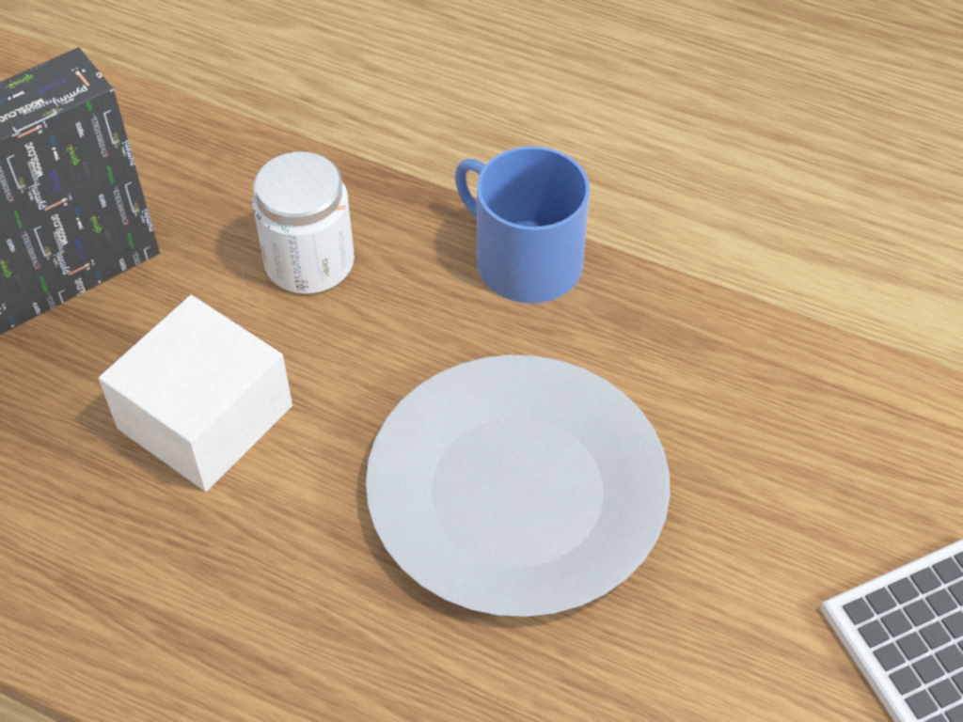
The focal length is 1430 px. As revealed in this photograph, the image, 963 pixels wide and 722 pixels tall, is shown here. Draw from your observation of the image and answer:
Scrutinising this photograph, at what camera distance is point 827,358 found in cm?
115.3

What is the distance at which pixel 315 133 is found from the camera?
244.6 centimetres

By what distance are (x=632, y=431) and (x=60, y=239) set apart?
47.5 cm

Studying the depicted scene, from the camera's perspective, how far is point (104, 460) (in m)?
1.097

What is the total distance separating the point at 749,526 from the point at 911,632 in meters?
0.137

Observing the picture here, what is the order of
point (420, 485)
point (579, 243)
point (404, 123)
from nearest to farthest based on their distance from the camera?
point (420, 485)
point (579, 243)
point (404, 123)

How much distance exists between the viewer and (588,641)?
1.009 metres

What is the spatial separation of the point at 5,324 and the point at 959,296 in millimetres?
1565

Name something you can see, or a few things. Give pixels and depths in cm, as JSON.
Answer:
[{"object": "jar", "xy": [303, 222], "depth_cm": 111.8}, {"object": "box", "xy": [197, 391], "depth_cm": 104.9}]

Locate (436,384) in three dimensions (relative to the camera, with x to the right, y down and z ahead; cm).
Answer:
(-3.5, 1.9, 111.4)

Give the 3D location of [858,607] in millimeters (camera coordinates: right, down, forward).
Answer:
(265, 173, 1005)

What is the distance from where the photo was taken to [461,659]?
1.001m

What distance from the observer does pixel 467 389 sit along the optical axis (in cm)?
111.8

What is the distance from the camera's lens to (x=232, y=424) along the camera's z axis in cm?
106.1

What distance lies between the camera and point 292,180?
3.716 ft

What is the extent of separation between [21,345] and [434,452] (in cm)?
35.4

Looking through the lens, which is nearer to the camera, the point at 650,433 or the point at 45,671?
the point at 45,671

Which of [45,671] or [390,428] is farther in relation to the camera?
[390,428]
